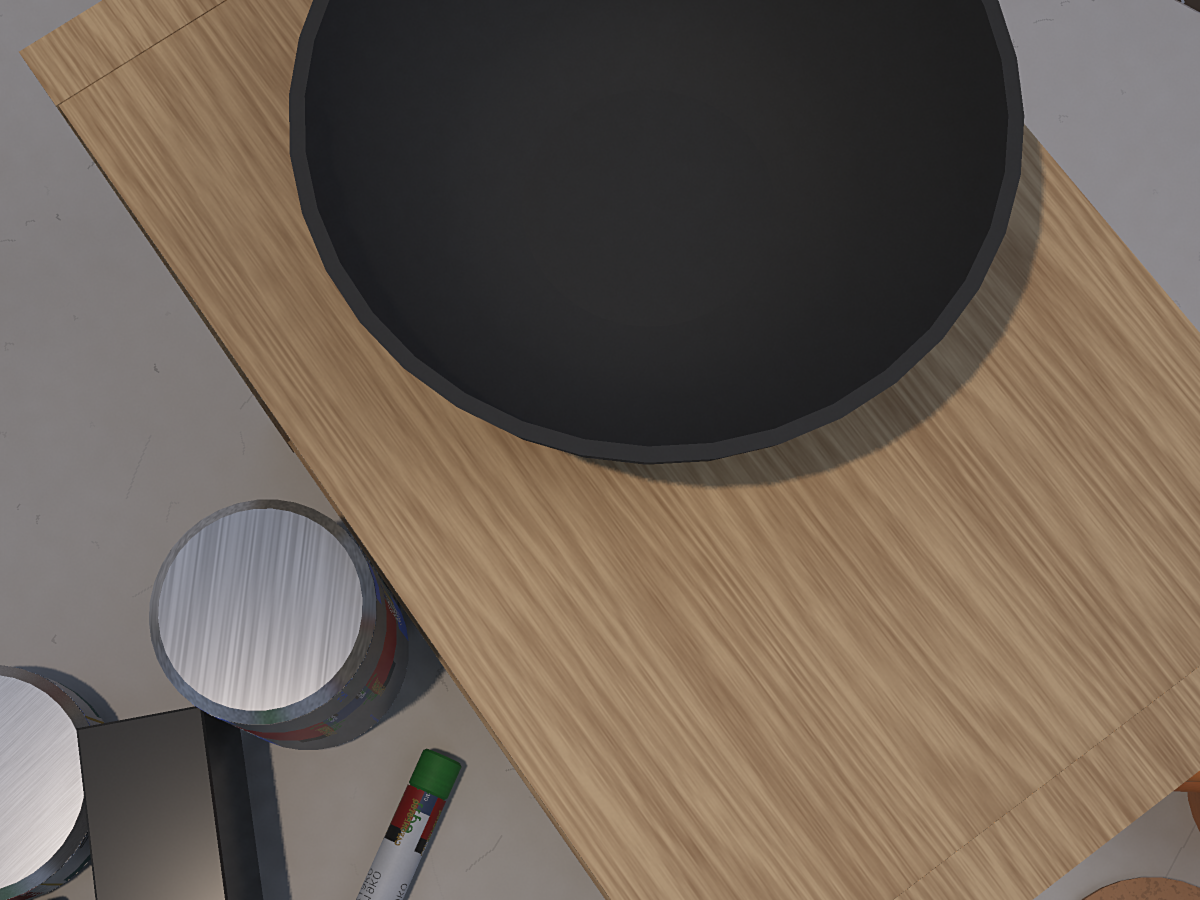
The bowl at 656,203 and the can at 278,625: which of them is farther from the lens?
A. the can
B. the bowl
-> A
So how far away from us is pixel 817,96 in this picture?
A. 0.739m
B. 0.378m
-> B
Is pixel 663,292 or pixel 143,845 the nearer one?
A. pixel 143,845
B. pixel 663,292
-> B
